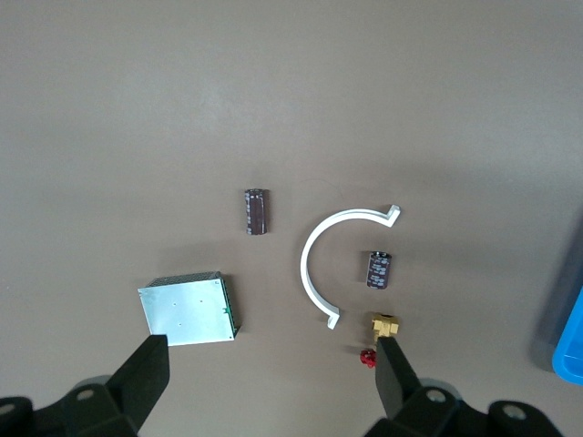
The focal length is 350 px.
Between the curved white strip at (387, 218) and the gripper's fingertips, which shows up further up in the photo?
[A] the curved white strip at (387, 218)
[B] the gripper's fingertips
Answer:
[A]
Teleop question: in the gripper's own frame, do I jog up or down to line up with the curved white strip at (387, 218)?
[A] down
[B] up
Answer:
[B]
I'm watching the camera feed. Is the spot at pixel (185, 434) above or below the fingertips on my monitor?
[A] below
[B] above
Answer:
[A]
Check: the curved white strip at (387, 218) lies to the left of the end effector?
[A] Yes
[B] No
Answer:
[B]
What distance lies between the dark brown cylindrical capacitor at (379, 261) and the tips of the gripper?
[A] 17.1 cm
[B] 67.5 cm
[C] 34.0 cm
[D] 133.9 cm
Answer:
[C]
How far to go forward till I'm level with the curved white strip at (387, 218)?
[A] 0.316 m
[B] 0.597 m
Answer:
[A]
